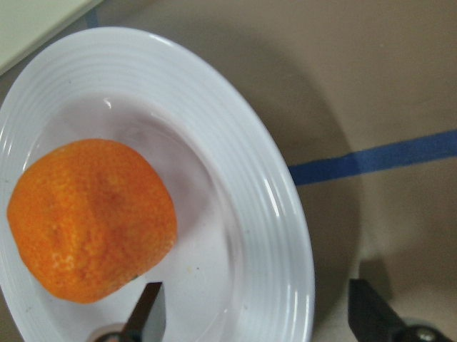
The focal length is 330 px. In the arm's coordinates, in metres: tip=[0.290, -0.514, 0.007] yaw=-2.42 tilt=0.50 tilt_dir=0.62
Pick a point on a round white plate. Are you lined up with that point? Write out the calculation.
Round white plate: pixel (237, 273)
Spot straight below the gripper: (254, 290)
Offset right in the picture ≈ -0.006 m
Offset up in the picture ≈ 0.010 m
Picture right, in the arm's axes = (cos(yaw), sin(yaw)) = (cos(-2.42), sin(-2.42)) = (-0.751, -0.661)
Picture up, in the arm's axes = (-sin(yaw), cos(yaw)) = (0.661, -0.751)
Move = offset right × picture right + offset up × picture up = -0.006 × (-0.751, -0.661) + 0.010 × (0.661, -0.751) = (0.011, -0.004) m
New position = tip + move = (0.290, -0.514) + (0.011, -0.004) = (0.301, -0.518) m
Length of the move = √(0.011² + (-0.004)²) = 0.012 m
Lined up (within 0.02 m)? 0.012 < 0.02, so yes
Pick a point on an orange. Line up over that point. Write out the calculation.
Orange: pixel (93, 217)
Spot straight below the gripper: (254, 290)
Offset right in the picture ≈ -0.046 m
Offset up in the picture ≈ 0.042 m
Picture right, in the arm's axes = (cos(yaw), sin(yaw)) = (cos(-2.42), sin(-2.42)) = (-0.751, -0.661)
Picture up, in the arm's axes = (-sin(yaw), cos(yaw)) = (0.661, -0.751)
Move = offset right × picture right + offset up × picture up = -0.046 × (-0.751, -0.661) + 0.042 × (0.661, -0.751) = (0.062, -0.001) m
New position = tip + move = (0.290, -0.514) + (0.062, -0.001) = (0.352, -0.515) m
Length of the move = √(0.062² + (-0.001)²) = 0.062 m
Already lined up (within 0.02 m)? 0.062 ≥ 0.02, so no
